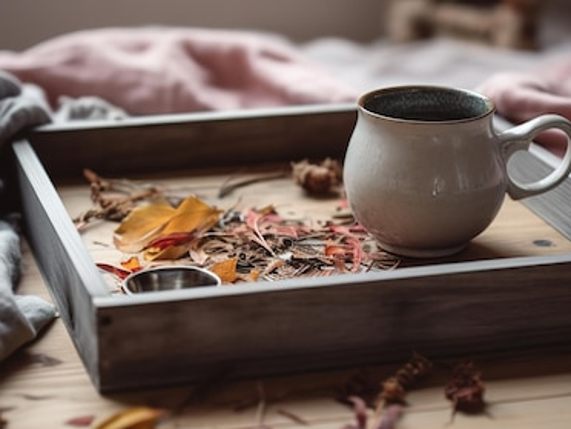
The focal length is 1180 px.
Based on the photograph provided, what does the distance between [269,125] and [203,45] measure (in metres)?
0.35

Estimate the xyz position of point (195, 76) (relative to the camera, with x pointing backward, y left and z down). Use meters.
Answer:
(-1.55, 0.12, -0.18)

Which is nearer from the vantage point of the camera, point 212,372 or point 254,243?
point 212,372

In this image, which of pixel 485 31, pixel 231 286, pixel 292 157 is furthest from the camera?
pixel 485 31

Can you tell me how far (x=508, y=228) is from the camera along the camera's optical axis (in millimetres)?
1078

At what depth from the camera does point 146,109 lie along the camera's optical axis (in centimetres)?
147

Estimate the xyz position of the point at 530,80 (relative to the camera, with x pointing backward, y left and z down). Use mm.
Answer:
(-1341, -278, -152)

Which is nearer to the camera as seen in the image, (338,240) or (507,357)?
(507,357)

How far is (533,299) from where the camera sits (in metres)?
0.86

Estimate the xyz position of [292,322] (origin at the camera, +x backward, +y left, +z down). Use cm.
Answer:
(-82, 0, 7)

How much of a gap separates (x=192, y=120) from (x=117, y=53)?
0.33 metres

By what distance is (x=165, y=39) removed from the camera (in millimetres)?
1595

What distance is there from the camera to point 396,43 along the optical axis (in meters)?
2.41

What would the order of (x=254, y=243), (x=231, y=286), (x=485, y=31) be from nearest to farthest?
(x=231, y=286) → (x=254, y=243) → (x=485, y=31)

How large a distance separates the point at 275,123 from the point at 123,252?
304 millimetres

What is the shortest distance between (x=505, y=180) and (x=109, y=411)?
1.28 ft

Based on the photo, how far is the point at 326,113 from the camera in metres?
1.29

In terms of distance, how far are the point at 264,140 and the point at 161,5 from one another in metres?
1.35

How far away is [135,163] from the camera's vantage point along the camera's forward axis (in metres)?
1.25

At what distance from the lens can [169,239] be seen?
3.38ft

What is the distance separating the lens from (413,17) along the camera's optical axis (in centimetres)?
240

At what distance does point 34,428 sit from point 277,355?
0.56 ft

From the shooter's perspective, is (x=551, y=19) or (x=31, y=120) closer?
(x=31, y=120)
